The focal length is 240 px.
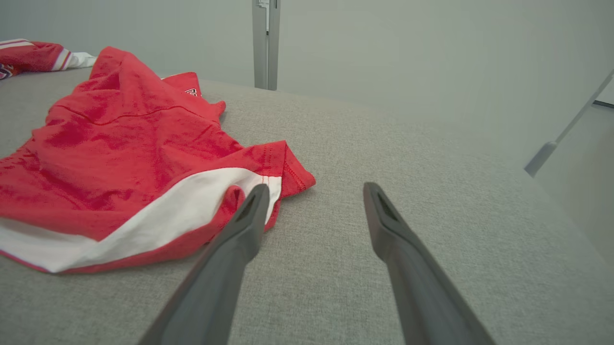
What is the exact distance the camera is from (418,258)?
0.069 meters

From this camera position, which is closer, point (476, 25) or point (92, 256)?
point (92, 256)

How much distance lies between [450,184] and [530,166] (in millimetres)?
859

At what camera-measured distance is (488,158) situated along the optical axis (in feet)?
1.156

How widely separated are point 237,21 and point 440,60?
58.2 cm

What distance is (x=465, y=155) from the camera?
13.44 inches

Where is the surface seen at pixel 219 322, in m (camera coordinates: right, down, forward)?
(-0.023, 0.039, 0.061)

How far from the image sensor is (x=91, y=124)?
8.96 inches

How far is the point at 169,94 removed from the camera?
23.1 cm

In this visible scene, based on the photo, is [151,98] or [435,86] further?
[435,86]

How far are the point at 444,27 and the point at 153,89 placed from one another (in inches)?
27.96

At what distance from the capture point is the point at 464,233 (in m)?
0.227

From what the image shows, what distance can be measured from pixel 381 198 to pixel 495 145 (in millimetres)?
432

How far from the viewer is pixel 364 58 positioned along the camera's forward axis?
684 mm

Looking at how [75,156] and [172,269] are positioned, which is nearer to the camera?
[172,269]

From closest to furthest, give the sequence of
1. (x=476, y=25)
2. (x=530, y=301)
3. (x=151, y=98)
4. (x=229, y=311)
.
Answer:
(x=229, y=311) → (x=530, y=301) → (x=151, y=98) → (x=476, y=25)

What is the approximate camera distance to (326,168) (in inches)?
10.48

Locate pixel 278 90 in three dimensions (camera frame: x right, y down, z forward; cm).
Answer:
(-8.9, -26.5, 77.4)

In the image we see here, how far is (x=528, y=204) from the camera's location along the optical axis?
0.917 feet

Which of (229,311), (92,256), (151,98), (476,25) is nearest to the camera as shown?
(229,311)

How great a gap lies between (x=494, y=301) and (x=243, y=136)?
28.9 centimetres

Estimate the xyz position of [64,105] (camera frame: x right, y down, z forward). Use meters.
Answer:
(-0.226, -0.062, 0.211)

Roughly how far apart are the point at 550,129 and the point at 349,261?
979mm
